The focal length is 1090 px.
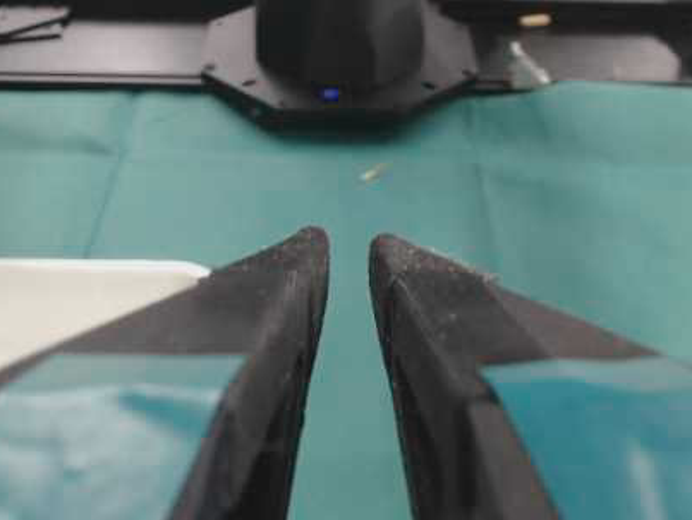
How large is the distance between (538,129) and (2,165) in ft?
1.23

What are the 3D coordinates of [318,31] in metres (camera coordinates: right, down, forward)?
(-0.019, -0.162, 0.772)

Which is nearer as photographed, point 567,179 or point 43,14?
point 567,179

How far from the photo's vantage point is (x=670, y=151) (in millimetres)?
767

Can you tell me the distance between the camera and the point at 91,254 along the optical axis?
0.64 metres

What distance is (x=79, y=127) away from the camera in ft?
2.51

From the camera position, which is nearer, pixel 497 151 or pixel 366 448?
pixel 366 448

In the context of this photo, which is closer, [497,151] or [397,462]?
[397,462]

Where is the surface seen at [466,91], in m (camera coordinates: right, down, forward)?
(0.091, -0.128, 0.829)

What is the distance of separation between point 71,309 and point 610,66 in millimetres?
515

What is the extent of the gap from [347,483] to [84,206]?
0.28 metres

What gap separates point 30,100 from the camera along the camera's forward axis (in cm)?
79.3

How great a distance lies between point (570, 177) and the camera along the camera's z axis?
0.73 metres

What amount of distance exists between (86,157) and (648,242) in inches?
14.54

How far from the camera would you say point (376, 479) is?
504mm

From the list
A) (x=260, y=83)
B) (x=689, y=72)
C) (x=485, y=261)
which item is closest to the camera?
(x=485, y=261)

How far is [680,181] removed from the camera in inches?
28.94

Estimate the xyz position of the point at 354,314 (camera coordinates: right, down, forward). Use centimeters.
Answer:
(0.5, 3.0, 60.2)

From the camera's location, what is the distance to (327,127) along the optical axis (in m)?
0.78

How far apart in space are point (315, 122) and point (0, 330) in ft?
0.96

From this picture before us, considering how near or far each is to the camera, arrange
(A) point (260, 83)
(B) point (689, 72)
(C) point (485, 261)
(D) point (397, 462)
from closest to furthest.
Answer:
1. (D) point (397, 462)
2. (C) point (485, 261)
3. (A) point (260, 83)
4. (B) point (689, 72)

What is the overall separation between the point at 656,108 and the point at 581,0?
7.37 inches

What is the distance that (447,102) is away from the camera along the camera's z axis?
2.674 feet
